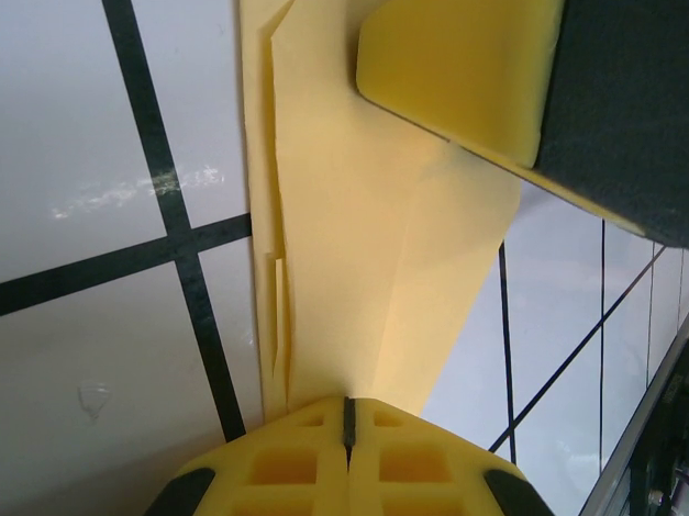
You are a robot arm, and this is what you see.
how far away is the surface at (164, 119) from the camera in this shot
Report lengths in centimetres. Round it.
It's about 6 cm away.
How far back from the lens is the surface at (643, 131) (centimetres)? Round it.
Its depth is about 6 cm.
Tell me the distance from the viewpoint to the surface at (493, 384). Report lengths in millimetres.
Approximately 146 mm.
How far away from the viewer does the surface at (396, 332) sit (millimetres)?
Around 107 mm.
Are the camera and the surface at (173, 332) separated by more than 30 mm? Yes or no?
yes
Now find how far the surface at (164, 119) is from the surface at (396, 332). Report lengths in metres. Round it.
About 0.07 m.
